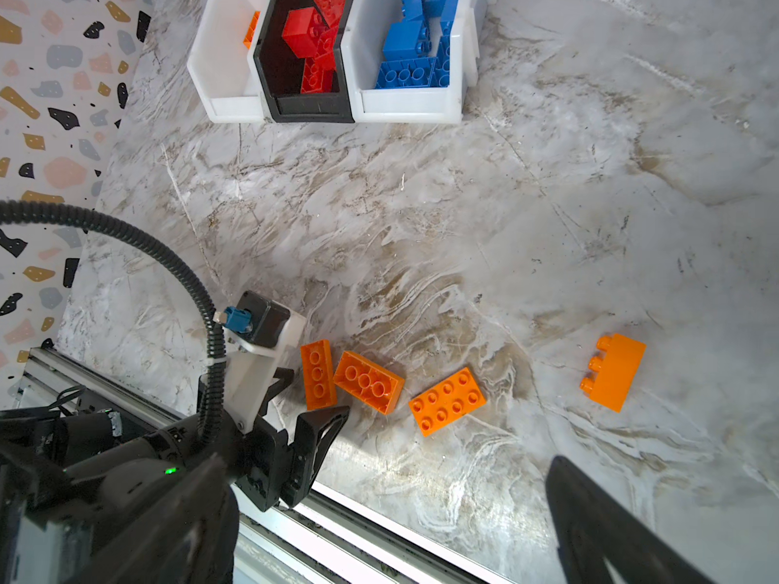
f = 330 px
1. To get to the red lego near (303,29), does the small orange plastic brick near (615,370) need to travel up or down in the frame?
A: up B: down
A
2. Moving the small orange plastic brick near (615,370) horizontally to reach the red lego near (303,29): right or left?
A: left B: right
A
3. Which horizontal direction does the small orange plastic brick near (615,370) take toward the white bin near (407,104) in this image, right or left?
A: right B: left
B
